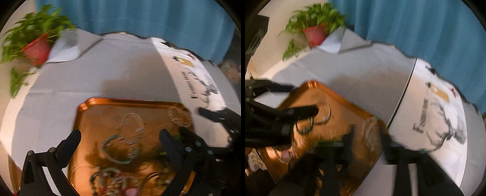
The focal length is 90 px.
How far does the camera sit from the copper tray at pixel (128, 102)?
Relative to the camera, the copper tray at pixel (128, 102) sits at a depth of 19 cm.
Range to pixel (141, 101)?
Pixel (141, 101) has a depth from the camera of 19 cm.
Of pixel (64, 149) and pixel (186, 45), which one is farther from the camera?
Out of pixel (186, 45) and pixel (64, 149), the one further from the camera is pixel (186, 45).
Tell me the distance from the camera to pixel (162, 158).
The image puts pixel (162, 158) at a depth of 14 cm.
